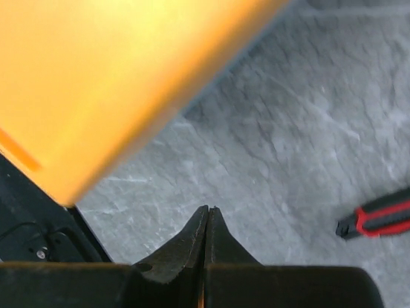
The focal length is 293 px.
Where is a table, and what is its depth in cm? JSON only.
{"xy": [309, 111], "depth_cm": 21.8}
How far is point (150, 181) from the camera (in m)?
0.27
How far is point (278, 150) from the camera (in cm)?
23.4
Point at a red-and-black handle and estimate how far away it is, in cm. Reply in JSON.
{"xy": [402, 212], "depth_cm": 22.2}
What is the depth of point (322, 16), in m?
0.19
